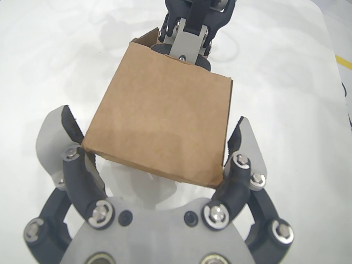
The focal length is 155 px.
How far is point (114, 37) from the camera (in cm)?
21.1
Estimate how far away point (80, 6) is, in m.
0.223
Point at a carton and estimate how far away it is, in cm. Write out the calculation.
Location: (162, 118)
Endpoints: (110, 83), (225, 137)
Span in the image = √((225 - 110)² + (137 - 83)²) = 127 px
Actual span ≈ 8.2 cm
Distance from the camera = focal length · actual span / span in the image = 155 · 8.2 / 127 = 10.0 cm
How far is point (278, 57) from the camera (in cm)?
25.9
